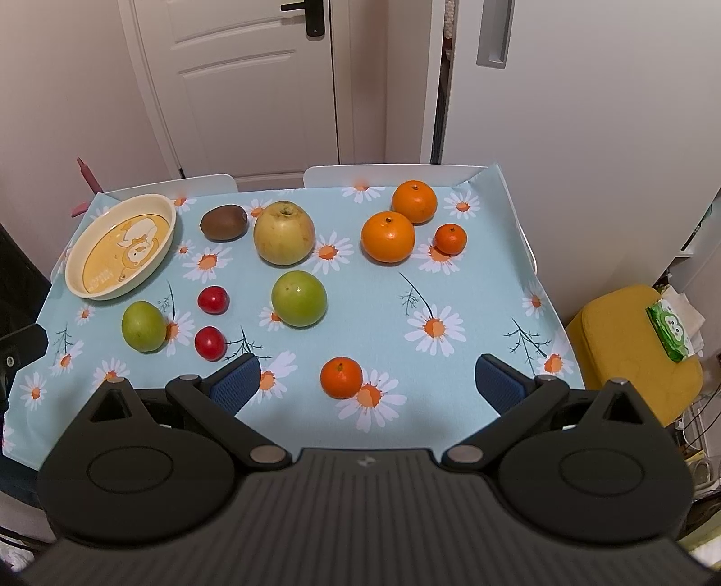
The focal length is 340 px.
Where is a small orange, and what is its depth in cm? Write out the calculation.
Position in the image: (386, 235)
Edges: (361, 237), (414, 237)
Size in the image = 414 - 361 = 53 px
Physical size ≈ 5.9 cm
Depth = focal length × physical size / size in the image = 340 × 5.9 / 53 = 37.8 cm
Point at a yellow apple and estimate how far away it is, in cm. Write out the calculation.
Position in the image: (284, 232)
Edges: (261, 212), (305, 256)
Size in the image = √((305 - 261)² + (256 - 212)²) = 62 px
Physical size ≈ 7.0 cm
Depth = focal length × physical size / size in the image = 340 × 7.0 / 62 = 38.4 cm
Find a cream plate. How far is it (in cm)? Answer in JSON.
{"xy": [118, 251], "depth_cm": 40.3}
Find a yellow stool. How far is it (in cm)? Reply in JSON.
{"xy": [612, 334], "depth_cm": 66.7}
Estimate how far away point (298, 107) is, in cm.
120.3
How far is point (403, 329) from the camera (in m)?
0.333
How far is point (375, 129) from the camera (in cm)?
130.0
